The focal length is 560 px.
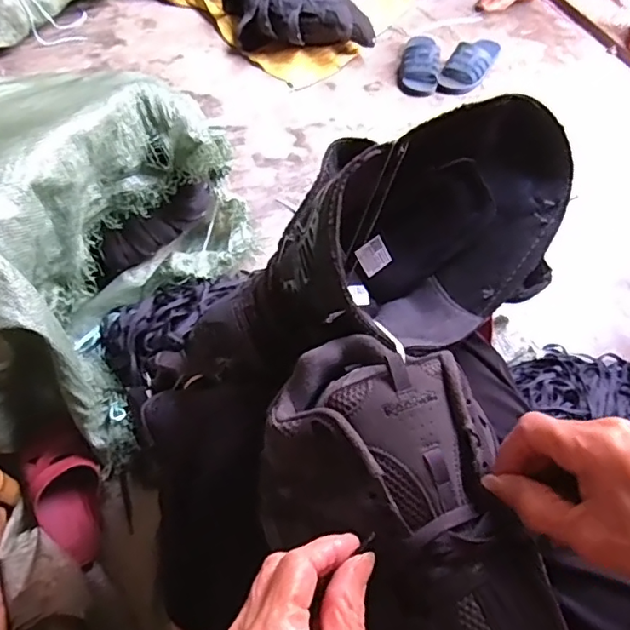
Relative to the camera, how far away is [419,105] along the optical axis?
139.0 centimetres

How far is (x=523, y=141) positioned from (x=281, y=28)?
1179mm

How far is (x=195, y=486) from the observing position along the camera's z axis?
394mm

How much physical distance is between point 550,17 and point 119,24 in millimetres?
1276

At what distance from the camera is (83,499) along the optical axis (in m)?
0.811

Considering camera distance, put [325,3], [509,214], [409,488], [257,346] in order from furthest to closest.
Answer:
[325,3], [257,346], [509,214], [409,488]

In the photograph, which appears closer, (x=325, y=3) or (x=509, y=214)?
(x=509, y=214)

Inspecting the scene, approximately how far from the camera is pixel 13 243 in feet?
2.313

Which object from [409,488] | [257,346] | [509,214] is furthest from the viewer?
[257,346]

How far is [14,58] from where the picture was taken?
5.133ft

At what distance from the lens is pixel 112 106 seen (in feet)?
2.796

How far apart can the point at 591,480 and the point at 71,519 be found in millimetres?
729

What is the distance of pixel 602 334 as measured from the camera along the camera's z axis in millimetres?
994

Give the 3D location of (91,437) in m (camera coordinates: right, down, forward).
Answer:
(-0.322, 0.176, 0.802)

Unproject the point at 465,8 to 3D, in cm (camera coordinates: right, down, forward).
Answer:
(45.6, -92.8, 168.9)

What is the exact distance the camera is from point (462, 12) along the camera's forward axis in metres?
1.672

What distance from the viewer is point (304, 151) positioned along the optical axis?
131.0 cm

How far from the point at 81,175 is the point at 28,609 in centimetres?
57.6

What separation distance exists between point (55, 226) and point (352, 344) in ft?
1.985

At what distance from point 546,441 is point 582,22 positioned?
172.0 centimetres

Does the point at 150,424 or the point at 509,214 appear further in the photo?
the point at 150,424

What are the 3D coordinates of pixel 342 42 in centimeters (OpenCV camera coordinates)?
(7.5, -73.4, 150.2)

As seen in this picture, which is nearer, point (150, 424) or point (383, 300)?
point (383, 300)
